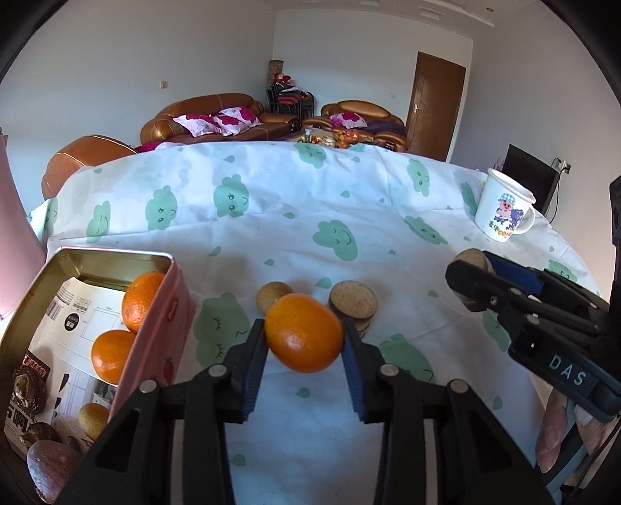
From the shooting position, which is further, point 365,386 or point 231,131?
point 231,131

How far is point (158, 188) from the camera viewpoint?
0.26 meters

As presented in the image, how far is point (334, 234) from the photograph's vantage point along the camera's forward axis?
25.4 centimetres

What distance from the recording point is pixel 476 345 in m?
0.15

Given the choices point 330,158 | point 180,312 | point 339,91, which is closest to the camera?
point 180,312

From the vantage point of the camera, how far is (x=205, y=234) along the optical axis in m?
0.23

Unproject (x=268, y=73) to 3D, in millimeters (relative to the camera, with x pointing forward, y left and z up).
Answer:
(3265, 644, 3538)

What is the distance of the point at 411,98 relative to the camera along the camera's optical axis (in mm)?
3027

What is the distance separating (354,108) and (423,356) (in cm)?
402.8

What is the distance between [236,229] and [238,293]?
3.44 inches

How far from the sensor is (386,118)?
10.097 ft

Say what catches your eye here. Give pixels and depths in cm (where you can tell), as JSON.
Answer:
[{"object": "small brown fruit", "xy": [272, 295]}, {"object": "pink tin", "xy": [155, 323], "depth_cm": 10.9}]

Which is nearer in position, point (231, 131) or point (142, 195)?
point (142, 195)

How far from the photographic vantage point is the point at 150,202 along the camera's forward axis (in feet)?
0.81

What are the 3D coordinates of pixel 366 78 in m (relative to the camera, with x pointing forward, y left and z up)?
(3.028, -1.070, 3.207)

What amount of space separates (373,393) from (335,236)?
0.20m

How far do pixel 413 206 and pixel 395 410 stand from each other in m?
0.34

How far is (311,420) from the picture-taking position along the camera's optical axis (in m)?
0.12
